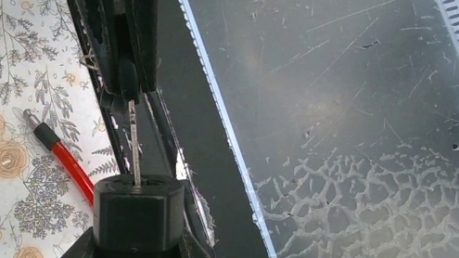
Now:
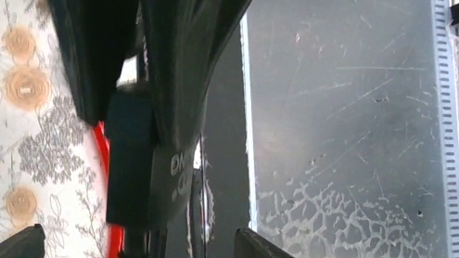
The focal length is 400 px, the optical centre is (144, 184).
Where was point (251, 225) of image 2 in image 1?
[256, 217]
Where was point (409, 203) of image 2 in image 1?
[438, 140]
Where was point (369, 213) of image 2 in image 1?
[390, 166]
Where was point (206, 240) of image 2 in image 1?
[212, 245]
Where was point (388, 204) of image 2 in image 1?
[412, 149]
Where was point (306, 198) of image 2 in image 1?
[310, 172]
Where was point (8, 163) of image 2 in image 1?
[9, 229]
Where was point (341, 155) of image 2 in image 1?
[338, 117]
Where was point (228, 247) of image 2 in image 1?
[237, 245]
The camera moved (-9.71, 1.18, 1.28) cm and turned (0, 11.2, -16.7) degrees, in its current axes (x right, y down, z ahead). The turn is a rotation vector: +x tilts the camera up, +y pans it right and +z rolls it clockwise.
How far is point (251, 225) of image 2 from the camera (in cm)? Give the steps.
Match in image 1: (256, 217)
Lens distortion: small
Without the rotation = (256, 217) rotated by (0, -11.2, 16.7) degrees = (163, 235)
Disparity in x = 163 - 251 = -88 px
Pixels from centre = 163 - 144 = 19 px
Depth = (focal length * move right - pixels from centre * move ahead) / disparity = (400 * (-9.71) - 19 * 1.28) / (-88) = (-3884 - 24.32) / (-88) = -3908.32 / (-88) = 44.4 cm
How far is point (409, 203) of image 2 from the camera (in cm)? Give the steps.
Match in image 1: (438, 140)
Lens distortion: small
Without the rotation = (438, 140) rotated by (0, -11.2, 16.7) degrees = (332, 211)
Disparity in x = 332 - 409 = -77 px
Pixels from centre = 332 - 144 = 188 px
Depth = (focal length * move right - pixels from centre * move ahead) / disparity = (400 * (-9.71) - 188 * 1.28) / (-77) = (-3884 - 240.64) / (-77) = -4124.64 / (-77) = 53.6 cm
